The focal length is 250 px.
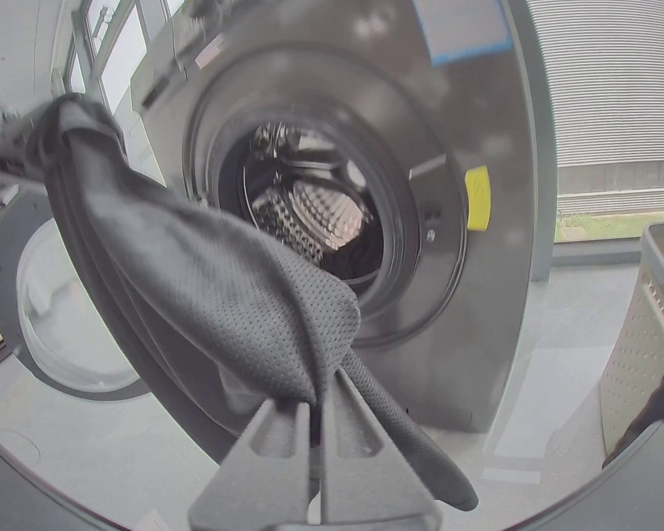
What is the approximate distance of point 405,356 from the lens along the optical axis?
0.372 metres

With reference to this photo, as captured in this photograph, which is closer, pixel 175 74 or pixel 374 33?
pixel 374 33

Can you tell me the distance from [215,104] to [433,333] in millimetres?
429

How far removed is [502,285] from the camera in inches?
9.48

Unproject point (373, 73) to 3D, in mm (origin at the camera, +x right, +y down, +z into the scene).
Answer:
(41, -169, 181)

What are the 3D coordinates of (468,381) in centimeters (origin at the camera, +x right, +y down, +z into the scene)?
(20.7, 17.9, 34.3)

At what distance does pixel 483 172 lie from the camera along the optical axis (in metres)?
0.191

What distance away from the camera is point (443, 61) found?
5.96 inches

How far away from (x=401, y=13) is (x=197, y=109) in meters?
0.301

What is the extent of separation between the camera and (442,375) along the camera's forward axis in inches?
14.20

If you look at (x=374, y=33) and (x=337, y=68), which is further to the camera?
(x=337, y=68)

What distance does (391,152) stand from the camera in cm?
22.4

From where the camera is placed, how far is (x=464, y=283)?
10.30 inches

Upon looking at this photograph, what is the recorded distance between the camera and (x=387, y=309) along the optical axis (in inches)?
13.40

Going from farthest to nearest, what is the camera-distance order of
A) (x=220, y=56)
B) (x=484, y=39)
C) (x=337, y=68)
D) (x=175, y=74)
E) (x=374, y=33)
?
1. (x=175, y=74)
2. (x=220, y=56)
3. (x=337, y=68)
4. (x=374, y=33)
5. (x=484, y=39)

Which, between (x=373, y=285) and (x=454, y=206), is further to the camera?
(x=373, y=285)

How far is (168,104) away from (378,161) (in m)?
0.361

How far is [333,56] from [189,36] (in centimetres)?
22.0

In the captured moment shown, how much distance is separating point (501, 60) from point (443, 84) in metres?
0.052

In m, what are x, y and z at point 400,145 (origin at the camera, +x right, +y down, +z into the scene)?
(0.066, -0.112, 0.216)

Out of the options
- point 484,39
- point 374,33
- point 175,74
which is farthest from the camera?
point 175,74

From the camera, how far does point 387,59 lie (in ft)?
0.552

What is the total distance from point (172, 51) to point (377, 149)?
333 mm
